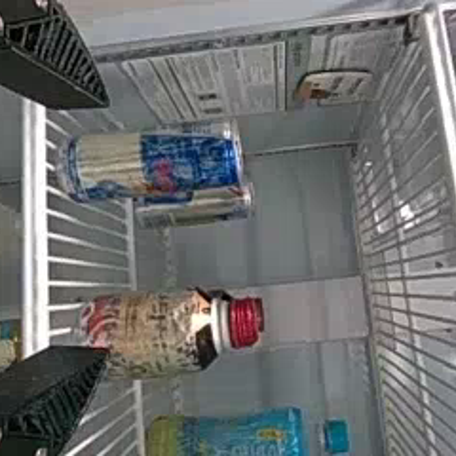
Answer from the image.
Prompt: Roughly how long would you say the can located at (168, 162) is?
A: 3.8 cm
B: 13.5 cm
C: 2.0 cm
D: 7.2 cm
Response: B

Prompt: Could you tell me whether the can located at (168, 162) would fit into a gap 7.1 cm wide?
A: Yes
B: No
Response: A

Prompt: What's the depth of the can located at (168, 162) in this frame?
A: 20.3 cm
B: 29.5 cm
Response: B

